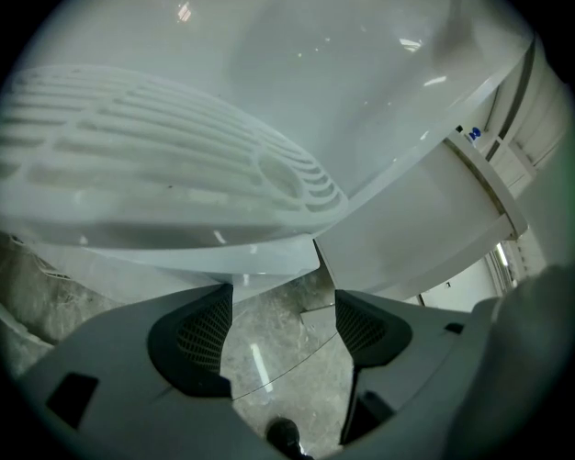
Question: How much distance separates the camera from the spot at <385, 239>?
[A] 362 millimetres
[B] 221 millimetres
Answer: [A]

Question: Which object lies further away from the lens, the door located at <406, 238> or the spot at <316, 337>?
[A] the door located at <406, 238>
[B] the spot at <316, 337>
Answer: [B]

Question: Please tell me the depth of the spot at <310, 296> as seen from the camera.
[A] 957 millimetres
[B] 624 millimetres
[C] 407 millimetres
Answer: [B]

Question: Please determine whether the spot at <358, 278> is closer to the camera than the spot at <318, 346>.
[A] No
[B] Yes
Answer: [B]

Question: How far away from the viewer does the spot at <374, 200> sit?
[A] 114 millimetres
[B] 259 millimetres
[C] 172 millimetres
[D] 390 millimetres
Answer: [D]

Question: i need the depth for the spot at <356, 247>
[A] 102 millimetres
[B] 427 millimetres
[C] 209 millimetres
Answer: [B]

